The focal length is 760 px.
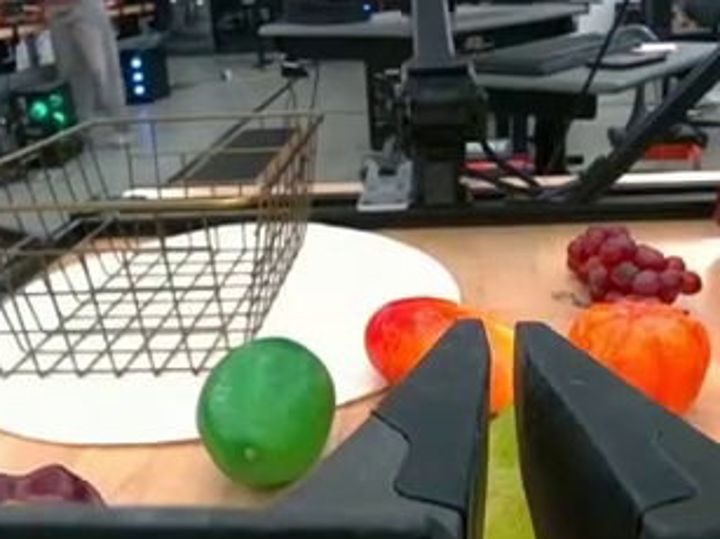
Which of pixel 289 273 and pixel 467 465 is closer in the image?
pixel 467 465

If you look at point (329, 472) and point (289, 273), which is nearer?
point (329, 472)

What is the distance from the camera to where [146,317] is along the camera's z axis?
23.33 inches

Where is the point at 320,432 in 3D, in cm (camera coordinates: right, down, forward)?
(-1.9, 8.0, 38.2)

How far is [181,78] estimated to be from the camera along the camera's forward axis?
5.50 metres

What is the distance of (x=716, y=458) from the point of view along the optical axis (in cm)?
6.5

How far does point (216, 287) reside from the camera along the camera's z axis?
0.63 meters

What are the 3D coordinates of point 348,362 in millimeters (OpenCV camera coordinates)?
(-6, 60, 507)

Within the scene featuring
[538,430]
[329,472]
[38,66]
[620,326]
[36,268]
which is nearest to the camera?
[329,472]

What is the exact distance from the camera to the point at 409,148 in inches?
30.15

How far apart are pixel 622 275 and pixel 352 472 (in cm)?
49.9

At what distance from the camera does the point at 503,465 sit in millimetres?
308

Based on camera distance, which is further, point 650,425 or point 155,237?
point 155,237

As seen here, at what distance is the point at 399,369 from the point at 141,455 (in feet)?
0.49

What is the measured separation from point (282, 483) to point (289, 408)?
0.04 m

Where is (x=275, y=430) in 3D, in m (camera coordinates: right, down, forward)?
(-0.038, 0.074, 0.360)

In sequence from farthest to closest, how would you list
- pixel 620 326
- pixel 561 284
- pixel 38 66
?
pixel 38 66, pixel 561 284, pixel 620 326

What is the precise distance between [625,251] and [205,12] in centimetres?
544.8

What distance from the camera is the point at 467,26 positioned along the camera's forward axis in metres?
1.37

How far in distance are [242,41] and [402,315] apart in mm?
5435

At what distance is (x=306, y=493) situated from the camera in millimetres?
63

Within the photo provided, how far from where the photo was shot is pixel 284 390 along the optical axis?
0.37 meters

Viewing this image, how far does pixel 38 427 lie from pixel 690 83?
61.0 cm
